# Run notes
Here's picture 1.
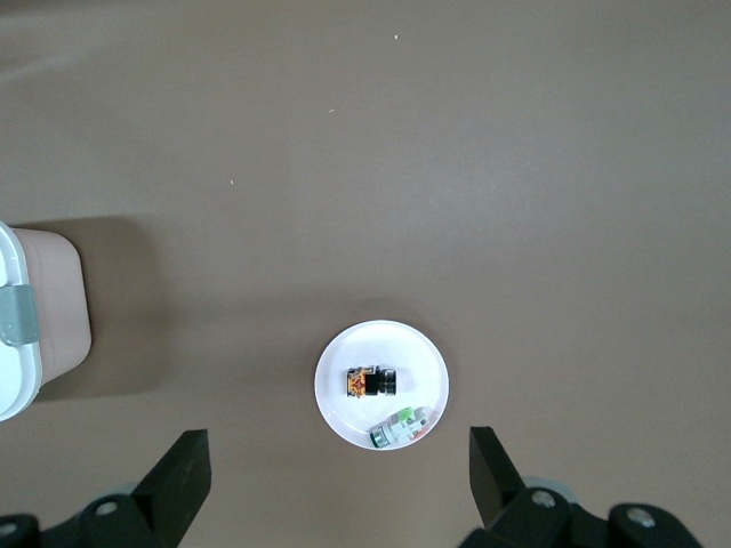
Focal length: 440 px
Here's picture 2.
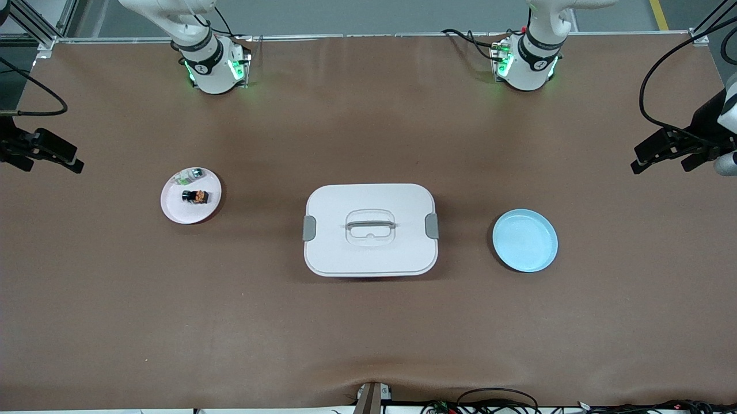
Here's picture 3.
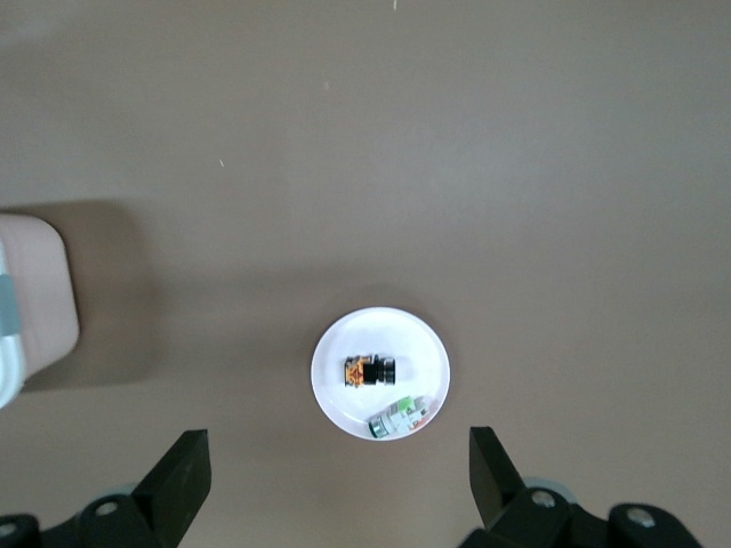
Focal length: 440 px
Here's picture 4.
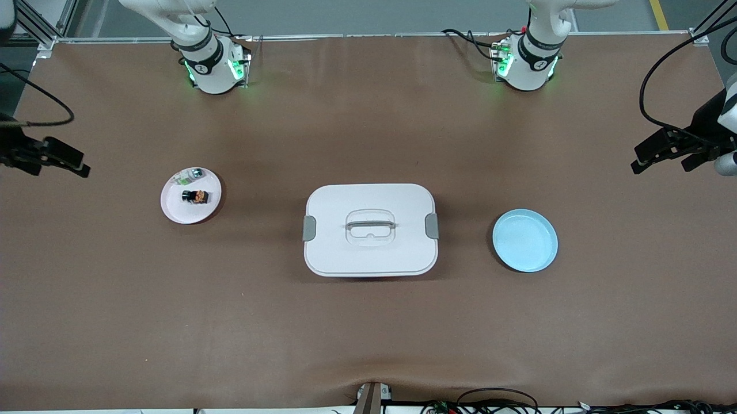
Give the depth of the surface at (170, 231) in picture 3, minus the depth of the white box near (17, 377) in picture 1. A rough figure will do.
11 cm
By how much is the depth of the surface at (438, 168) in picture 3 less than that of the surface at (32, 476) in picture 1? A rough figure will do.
9 cm
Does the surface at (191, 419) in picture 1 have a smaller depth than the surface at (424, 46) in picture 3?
no
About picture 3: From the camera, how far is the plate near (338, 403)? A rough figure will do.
about 61 cm
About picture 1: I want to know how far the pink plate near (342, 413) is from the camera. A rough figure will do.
about 63 cm
